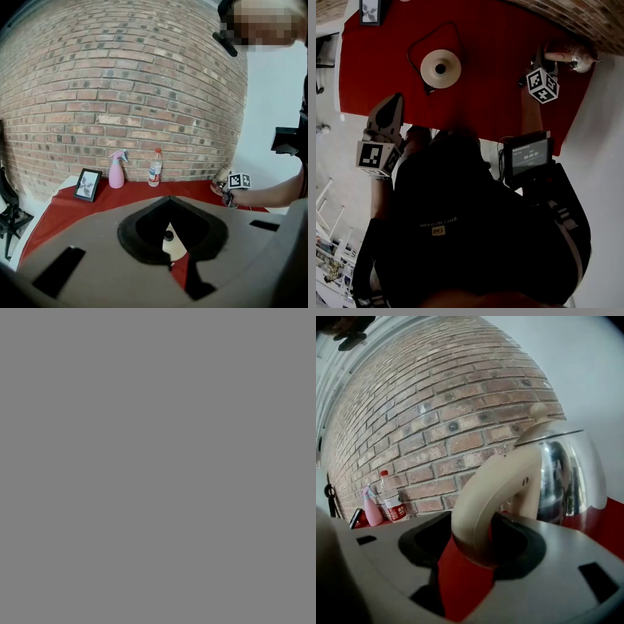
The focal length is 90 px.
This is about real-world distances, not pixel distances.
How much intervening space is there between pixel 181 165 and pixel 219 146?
1.138ft

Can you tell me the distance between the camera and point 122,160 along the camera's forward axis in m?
0.511

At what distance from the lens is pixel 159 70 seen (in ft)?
1.226

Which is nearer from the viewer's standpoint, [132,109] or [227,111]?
[132,109]

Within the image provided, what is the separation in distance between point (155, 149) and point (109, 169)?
0.296m

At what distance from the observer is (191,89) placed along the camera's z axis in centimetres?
42.9

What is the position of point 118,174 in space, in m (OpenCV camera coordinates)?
(-0.188, 0.107, 0.462)

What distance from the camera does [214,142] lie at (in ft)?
1.892

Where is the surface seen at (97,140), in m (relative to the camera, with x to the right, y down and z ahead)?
(-0.304, -0.067, 0.453)

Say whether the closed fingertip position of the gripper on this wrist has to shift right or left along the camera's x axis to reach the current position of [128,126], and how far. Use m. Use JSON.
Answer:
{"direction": "left", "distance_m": 0.154}

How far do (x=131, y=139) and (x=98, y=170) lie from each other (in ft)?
0.778

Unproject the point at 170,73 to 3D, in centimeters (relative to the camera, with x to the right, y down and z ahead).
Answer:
(7.8, -43.5, 38.4)

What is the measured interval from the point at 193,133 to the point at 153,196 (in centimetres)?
44.2

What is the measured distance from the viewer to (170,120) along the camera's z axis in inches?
18.86

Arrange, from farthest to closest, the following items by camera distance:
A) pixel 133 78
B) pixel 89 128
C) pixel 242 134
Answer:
pixel 242 134, pixel 89 128, pixel 133 78

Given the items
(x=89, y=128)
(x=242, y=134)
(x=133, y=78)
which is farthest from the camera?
(x=242, y=134)

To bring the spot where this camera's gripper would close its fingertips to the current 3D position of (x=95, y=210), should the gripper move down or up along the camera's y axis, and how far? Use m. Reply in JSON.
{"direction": "down", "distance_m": 0.186}

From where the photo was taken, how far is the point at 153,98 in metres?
0.425

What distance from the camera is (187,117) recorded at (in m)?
0.484

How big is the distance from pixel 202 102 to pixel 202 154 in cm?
35.3

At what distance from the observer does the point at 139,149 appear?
509 mm

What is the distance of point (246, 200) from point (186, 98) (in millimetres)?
581

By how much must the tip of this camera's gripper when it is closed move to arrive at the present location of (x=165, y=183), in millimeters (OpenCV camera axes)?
(45, 140, 457)

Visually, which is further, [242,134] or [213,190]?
[242,134]

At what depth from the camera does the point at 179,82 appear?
0.407m

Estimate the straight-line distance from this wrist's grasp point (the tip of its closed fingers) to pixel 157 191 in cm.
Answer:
41.6

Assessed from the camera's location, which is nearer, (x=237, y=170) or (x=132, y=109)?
(x=132, y=109)
